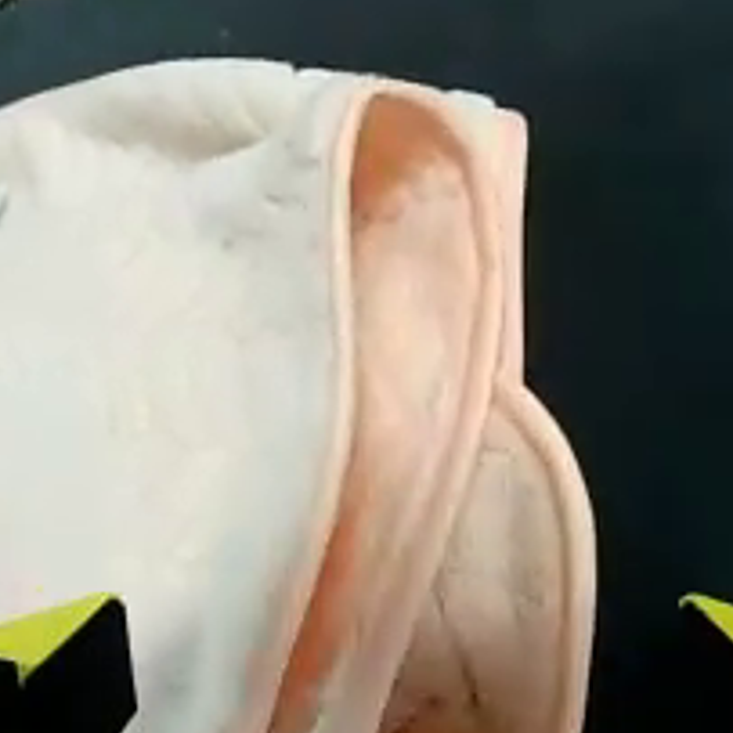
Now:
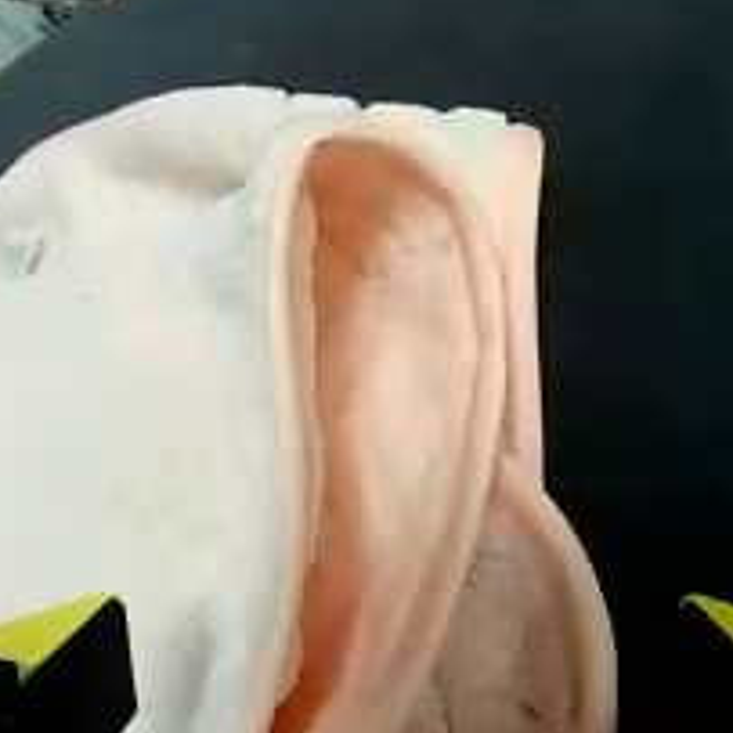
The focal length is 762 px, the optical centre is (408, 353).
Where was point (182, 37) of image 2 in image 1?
[154, 18]
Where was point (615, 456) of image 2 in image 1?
[576, 391]
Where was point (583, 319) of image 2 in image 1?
[547, 279]
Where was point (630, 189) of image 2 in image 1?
[590, 174]
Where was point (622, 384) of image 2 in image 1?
[582, 332]
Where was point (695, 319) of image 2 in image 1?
[645, 280]
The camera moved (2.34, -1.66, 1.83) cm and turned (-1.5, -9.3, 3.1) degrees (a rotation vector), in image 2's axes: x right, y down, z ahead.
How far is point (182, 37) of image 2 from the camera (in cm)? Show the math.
In image 1: (154, 18)
Lens distortion: too large to triangulate
Depth by eye ~ 27.2 cm
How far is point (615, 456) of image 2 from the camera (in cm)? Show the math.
In image 1: (576, 391)
Lens distortion: small
With the camera's turn undone = (576, 391) rotated by (1.5, 9.3, -3.1) degrees = (713, 359)
Shift in x = 713 - 615 = 98 px
Pixels from centre = 713 - 408 = 305 px
Depth = (focal length * move right - pixels from centre * move ahead) / shift = (762 * 2.34 - 305 * 1.83) / 98 = (1783.08 - 558.15) / 98 = 1224.93 / 98 = 12.5 cm
